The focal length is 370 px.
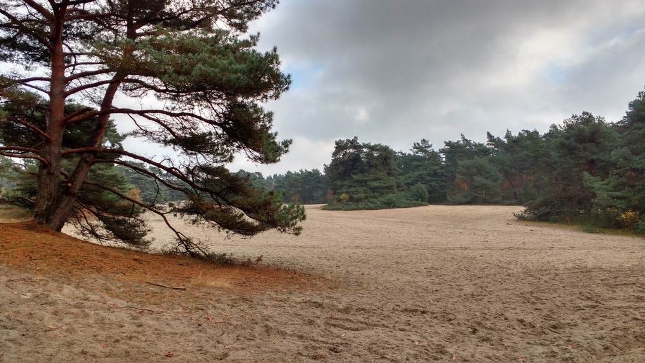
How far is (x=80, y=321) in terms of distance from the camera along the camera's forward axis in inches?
153

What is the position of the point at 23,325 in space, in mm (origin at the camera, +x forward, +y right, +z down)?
(3572, -2921, 1405)

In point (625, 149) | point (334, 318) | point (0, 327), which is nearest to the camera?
point (0, 327)

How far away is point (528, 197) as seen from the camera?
41.0 m

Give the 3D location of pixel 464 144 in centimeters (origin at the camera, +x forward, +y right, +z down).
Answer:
(6000, 2334, -603)

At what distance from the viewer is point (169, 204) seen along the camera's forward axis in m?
8.07

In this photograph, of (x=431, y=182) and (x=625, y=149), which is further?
(x=431, y=182)

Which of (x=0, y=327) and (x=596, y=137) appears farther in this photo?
(x=596, y=137)

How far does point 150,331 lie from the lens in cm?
393

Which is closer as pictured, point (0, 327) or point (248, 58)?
point (0, 327)

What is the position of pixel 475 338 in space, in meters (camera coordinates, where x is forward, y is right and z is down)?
(4.52, 1.89, 1.94)

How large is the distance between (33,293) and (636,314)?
7898 mm

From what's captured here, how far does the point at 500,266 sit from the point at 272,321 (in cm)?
733

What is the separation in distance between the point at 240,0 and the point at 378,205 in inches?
1219

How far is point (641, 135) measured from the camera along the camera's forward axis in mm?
17281

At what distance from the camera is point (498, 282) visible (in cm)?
793

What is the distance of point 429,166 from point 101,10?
51272 mm

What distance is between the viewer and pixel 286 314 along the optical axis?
5117 millimetres

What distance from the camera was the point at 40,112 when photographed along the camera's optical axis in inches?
320

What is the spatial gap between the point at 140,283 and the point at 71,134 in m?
5.27

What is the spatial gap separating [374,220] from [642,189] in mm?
15131

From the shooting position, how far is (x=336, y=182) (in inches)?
1791

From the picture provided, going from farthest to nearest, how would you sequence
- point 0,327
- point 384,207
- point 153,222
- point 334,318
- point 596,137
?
point 384,207 > point 153,222 > point 596,137 > point 334,318 > point 0,327
